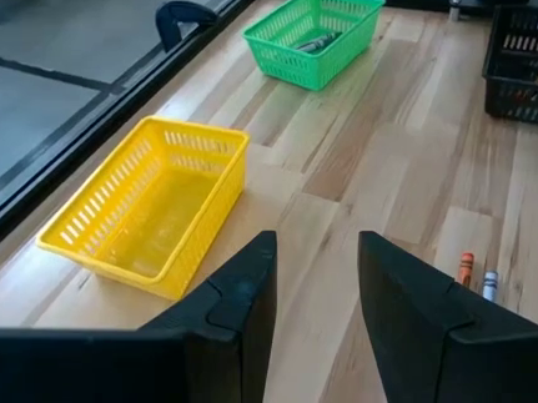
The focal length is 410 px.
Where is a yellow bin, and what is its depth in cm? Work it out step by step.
Position in the image: (136, 226)
Opposite edges: (100, 166), (217, 231)
Size in pixels = sqrt((217 - 100)^2 + (231 - 166)^2) = 134 px
Actual size: about 11.4 cm
Distance = focal length * actual size / size in pixels = 410 * 11.4 / 134 = 34.9 cm
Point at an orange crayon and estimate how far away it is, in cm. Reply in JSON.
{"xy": [466, 260], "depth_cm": 30.4}
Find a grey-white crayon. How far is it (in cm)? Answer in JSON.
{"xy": [491, 276], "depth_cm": 29.1}
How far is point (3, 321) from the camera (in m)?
0.317
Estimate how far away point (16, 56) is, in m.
2.527
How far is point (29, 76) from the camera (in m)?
2.340
